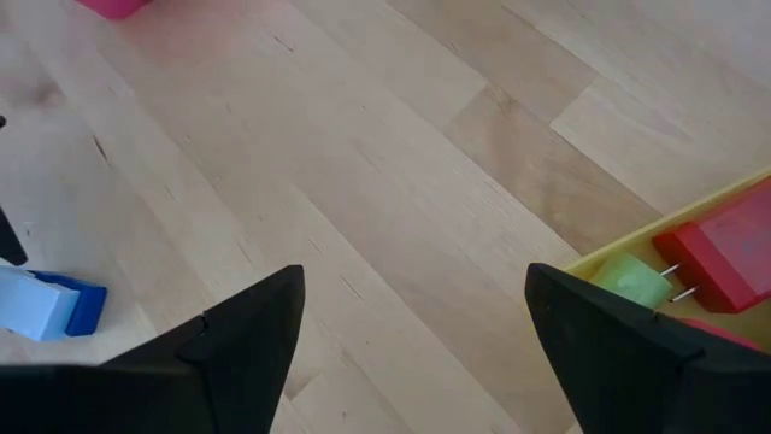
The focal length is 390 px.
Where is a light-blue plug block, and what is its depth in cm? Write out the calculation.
Pixel: (39, 303)
Opposite edges: (20, 333), (40, 281)
Apparent size = sqrt((40 - 20)**2 + (333 - 281)**2) = 56 px
Real size ~ 3.5 cm
Distance = focal length * real size / apparent size = 390 * 3.5 / 56 = 24.4 cm
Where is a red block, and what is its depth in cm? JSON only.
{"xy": [718, 246], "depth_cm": 18.4}
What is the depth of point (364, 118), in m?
0.271
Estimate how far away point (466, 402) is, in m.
0.220
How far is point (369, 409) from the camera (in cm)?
23.0
